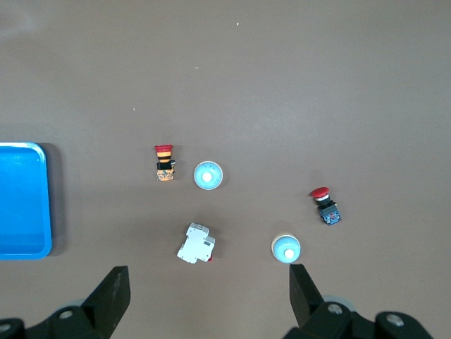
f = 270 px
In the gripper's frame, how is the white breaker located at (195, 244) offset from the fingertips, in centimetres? left by 5.4 cm, down by 14.8 cm, forward by 41.5 cm
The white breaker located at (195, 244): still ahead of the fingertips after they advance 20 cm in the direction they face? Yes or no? yes
